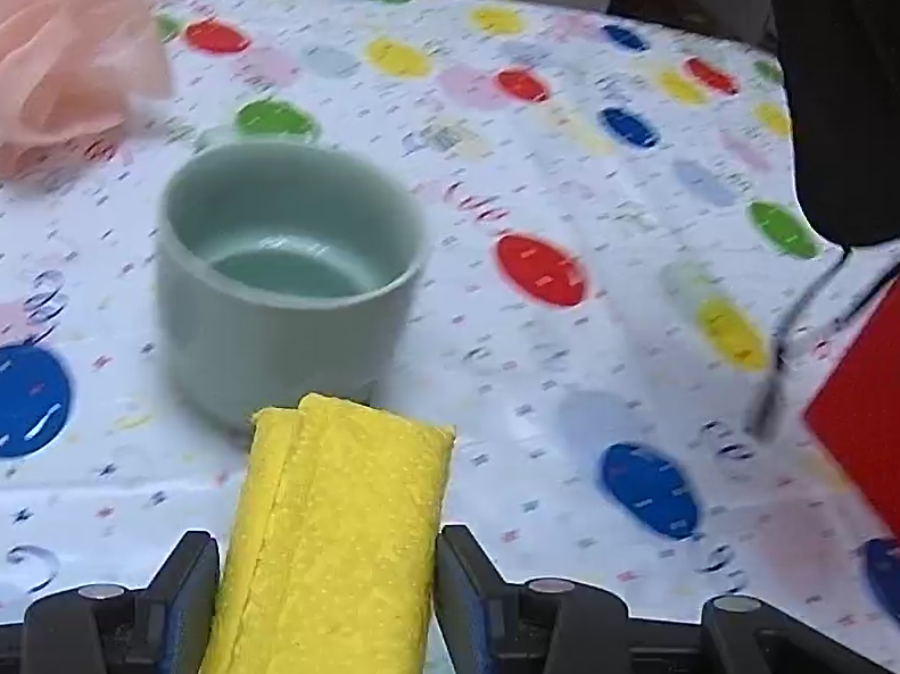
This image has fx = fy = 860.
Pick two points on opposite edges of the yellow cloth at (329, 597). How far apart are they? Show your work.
True size ≈ 3.4 cm
Edges: (220, 585), (428, 609)
Size in pixels = √((428 - 220)² + (609 - 585)²) = 209 px
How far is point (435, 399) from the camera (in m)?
0.308
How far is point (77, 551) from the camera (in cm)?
24.7
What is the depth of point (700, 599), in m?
0.261
